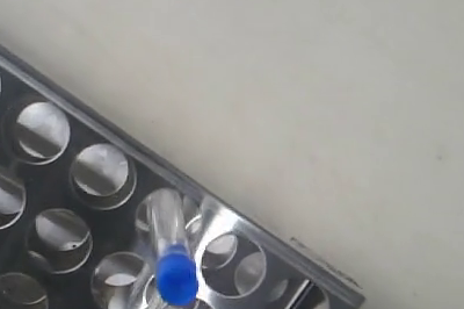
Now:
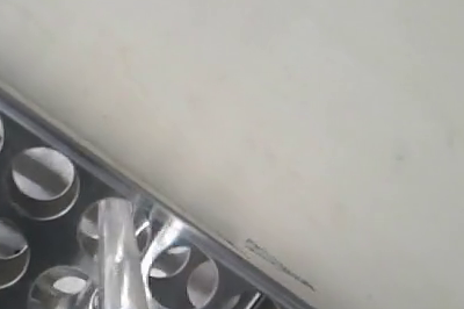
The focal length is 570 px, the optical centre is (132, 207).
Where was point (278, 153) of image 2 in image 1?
[321, 157]
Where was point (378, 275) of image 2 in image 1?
[424, 276]
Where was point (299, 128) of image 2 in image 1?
[341, 132]
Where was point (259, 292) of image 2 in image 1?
[305, 279]
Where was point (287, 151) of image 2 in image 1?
[329, 155]
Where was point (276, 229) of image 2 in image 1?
[320, 230]
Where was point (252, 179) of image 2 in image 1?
[295, 182]
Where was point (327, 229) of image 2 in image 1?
[371, 230]
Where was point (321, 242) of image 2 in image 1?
[365, 242]
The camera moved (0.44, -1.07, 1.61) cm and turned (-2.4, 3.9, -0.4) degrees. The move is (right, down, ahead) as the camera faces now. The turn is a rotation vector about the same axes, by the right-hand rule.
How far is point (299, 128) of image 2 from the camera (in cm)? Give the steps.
In image 1: (341, 132)
Lens distortion: small
Without the rotation = (341, 132) rotated by (2.4, -3.9, 0.4) degrees = (300, 111)
Shift in y = 111 - 128 = -17 px
Pixels from centre = 111 - 207 = -96 px
Depth = (focal length * move down - pixels from centre * move ahead) / shift = (570 * (-1.07) - (-96) * 1.61) / (-17) = (-609.9 - (-154.56)) / (-17) = -455.34 / (-17) = 26.8 cm
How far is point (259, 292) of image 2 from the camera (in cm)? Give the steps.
In image 1: (305, 279)
Lens distortion: small
Without the rotation = (305, 279) rotated by (2.4, -3.9, 0.4) degrees = (262, 255)
Shift in y = 255 - 292 = -37 px
Pixels from centre = 255 - 207 = 48 px
Depth = (focal length * move down - pixels from centre * move ahead) / shift = (570 * (-1.07) - 48 * 1.61) / (-37) = (-609.9 - 77.28) / (-37) = -687.18 / (-37) = 18.6 cm
